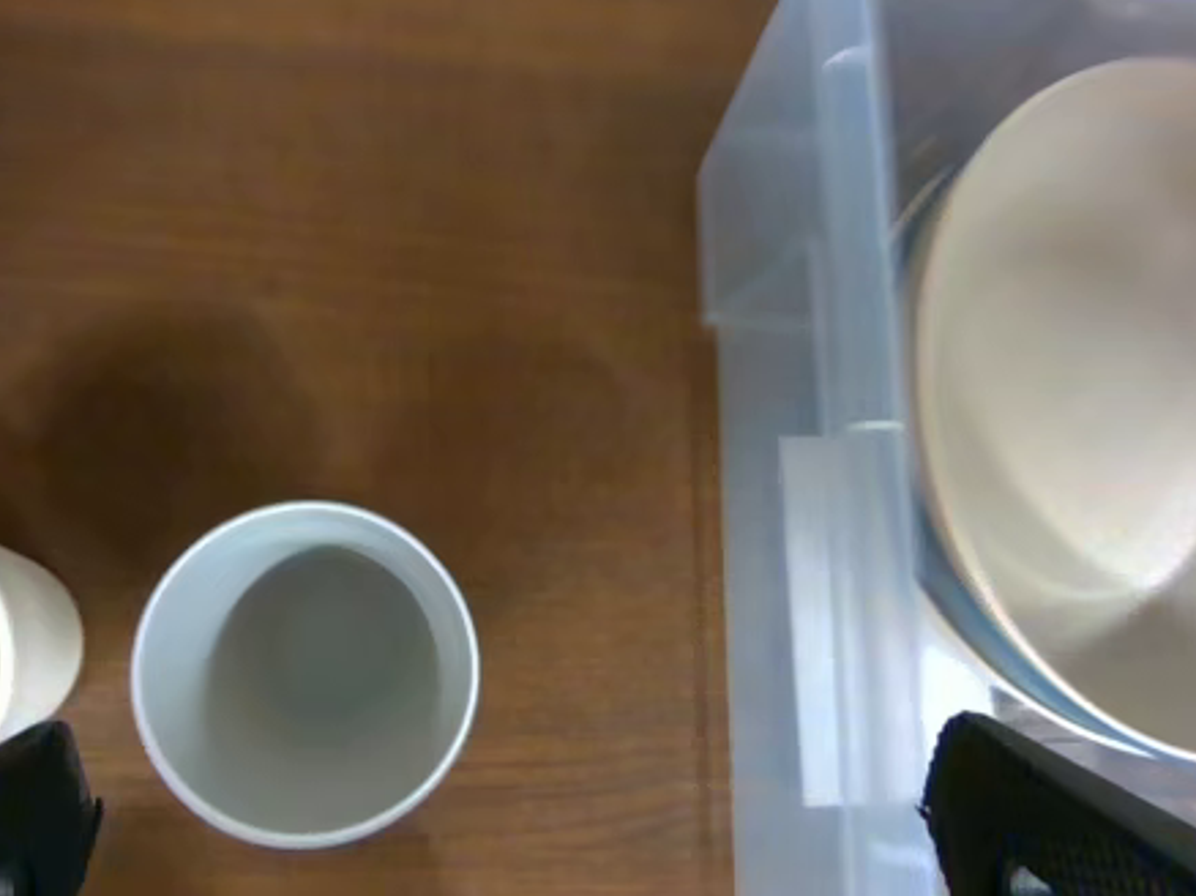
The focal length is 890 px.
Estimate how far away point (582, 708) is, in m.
0.293
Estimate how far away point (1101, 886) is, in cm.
6.9
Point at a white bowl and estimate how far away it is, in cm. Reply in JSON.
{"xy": [1156, 296], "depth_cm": 31.1}
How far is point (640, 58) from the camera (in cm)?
33.8
